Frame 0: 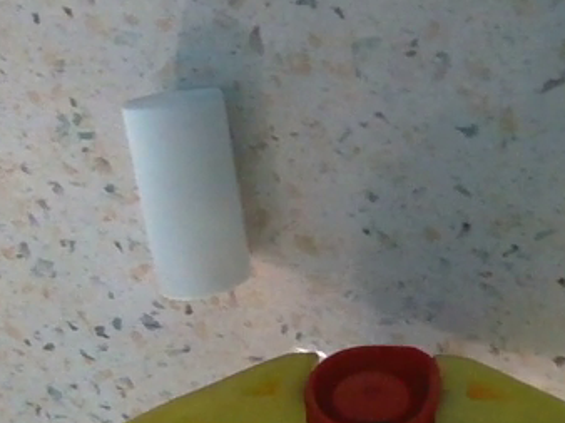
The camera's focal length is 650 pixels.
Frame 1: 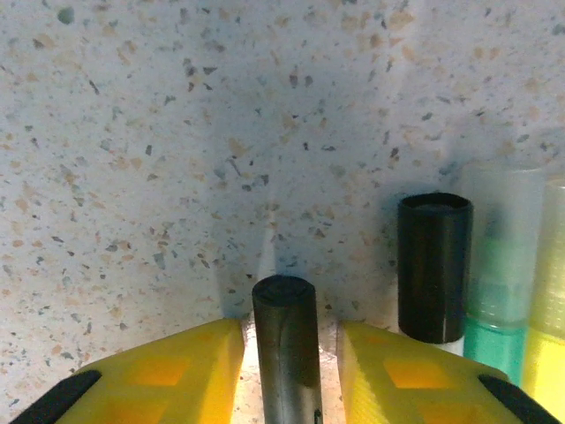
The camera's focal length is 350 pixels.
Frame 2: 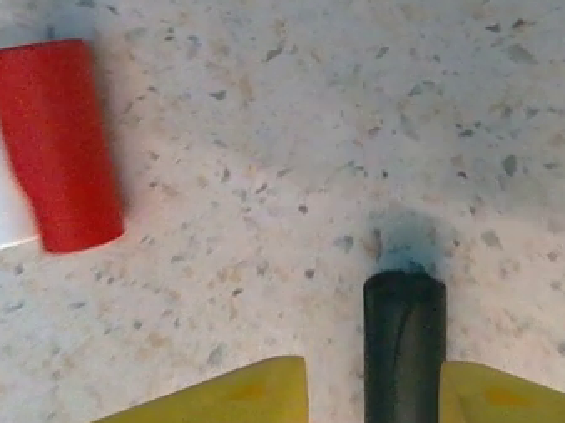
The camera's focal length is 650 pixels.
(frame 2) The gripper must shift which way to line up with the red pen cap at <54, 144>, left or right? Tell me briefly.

Left, no doubt.

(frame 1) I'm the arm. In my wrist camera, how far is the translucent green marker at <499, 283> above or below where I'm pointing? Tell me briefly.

2.4 cm up in the wrist view.

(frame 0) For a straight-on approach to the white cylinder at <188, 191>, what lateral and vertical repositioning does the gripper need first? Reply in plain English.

2.8 cm left and 2.4 cm up in the gripper's own frame.

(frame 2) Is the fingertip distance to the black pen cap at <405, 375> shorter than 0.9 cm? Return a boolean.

False

